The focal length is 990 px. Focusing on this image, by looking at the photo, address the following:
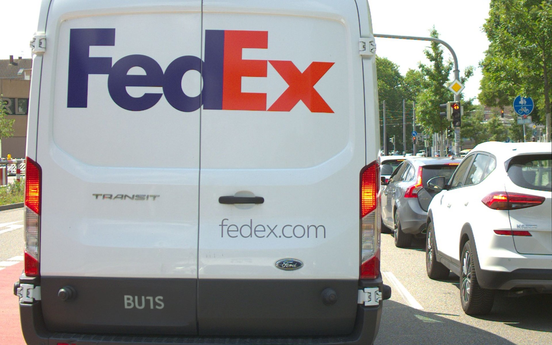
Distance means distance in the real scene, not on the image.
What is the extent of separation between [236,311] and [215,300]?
0.13 m

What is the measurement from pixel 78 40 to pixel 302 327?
6.32ft

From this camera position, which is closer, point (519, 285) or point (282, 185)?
point (282, 185)

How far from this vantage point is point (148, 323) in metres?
5.13

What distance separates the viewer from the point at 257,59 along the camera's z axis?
5.22 metres

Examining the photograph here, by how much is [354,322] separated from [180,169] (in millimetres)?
1207

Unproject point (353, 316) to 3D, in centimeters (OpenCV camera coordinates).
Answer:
(41, 77, 514)

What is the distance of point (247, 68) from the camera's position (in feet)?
17.0

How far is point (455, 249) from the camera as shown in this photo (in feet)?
35.0

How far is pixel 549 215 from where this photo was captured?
8.48m

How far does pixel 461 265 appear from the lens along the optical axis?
1025cm

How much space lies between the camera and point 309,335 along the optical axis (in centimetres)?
511

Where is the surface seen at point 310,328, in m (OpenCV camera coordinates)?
(0.19, 0.83, 5.16)

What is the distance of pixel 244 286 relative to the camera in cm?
512

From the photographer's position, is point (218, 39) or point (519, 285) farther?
point (519, 285)

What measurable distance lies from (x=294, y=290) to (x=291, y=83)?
1.08 m

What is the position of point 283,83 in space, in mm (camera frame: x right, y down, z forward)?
(51, -449, 5184)

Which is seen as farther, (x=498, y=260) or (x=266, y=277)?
(x=498, y=260)

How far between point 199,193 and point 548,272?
433cm

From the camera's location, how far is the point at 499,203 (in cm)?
875

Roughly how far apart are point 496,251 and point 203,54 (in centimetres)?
438
